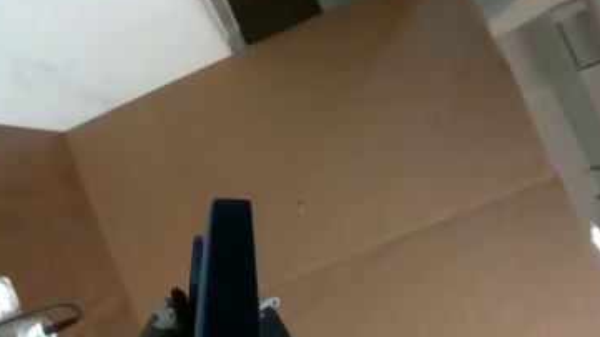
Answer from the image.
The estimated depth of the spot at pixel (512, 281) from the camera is 94.3cm.
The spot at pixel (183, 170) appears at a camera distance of 97.2cm.
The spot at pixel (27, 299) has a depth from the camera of 66.6cm.
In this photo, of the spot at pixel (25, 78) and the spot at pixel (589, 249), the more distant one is the spot at pixel (589, 249).
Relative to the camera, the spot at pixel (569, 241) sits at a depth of 93.5cm.
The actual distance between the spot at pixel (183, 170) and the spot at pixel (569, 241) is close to 64.9cm.
